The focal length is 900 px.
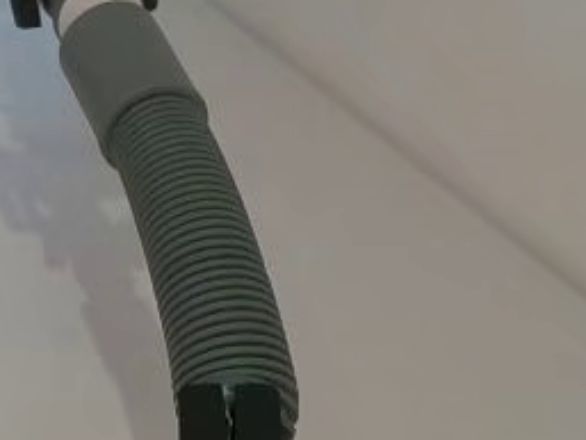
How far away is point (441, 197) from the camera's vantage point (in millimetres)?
546

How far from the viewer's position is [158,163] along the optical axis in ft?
0.62

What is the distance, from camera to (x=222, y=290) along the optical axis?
0.566ft

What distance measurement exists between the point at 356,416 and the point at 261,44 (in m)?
0.39

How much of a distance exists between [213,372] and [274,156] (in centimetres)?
38.3

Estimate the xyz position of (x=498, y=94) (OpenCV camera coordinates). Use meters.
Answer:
(0.115, -0.070, 0.531)

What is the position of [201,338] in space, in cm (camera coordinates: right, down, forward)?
(-1.7, 2.2, 16.7)

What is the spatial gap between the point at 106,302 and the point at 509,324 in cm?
19.8

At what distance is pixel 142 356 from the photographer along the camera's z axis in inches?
14.29

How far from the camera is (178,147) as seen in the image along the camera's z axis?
19.1 centimetres

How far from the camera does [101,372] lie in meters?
0.35

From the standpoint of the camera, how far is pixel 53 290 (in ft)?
1.26

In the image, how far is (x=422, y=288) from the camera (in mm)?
459

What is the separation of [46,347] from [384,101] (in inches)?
12.65

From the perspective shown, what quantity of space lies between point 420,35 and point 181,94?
388 millimetres

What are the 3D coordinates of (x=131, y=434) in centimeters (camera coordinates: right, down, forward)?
(-6.1, 8.0, 32.7)

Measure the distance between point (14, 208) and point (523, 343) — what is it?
0.25 m

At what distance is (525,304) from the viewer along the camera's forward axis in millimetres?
470
